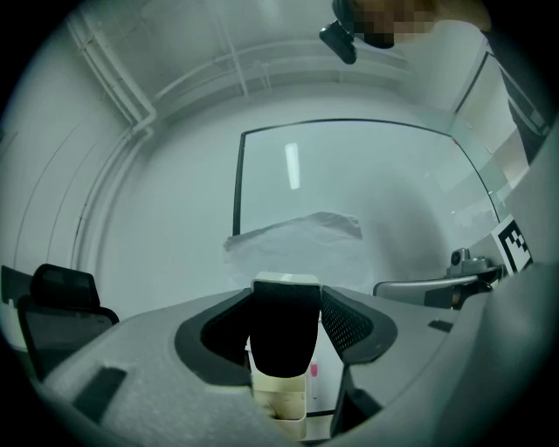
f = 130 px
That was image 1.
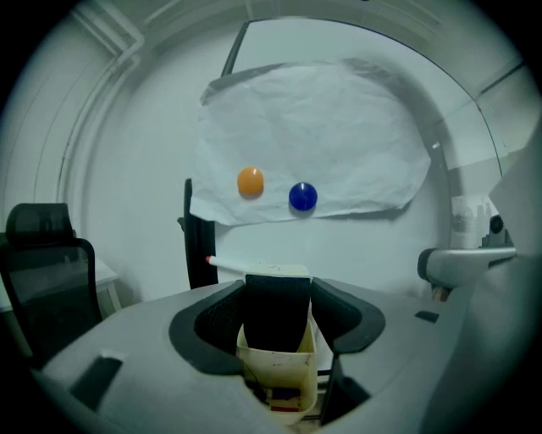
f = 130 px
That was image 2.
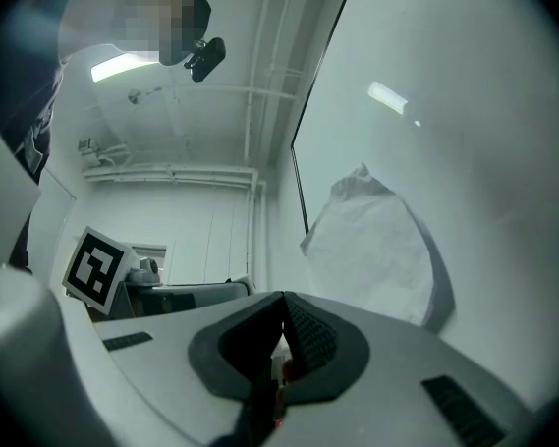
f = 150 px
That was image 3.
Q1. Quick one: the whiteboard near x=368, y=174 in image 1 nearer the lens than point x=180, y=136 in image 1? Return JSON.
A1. {"answer": true}

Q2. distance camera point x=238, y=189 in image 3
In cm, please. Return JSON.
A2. {"answer_cm": 241.9}

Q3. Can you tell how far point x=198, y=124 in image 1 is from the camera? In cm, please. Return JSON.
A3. {"answer_cm": 123.6}

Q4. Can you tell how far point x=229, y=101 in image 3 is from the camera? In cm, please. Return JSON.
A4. {"answer_cm": 177.5}

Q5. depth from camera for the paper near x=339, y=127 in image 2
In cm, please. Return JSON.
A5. {"answer_cm": 11.5}

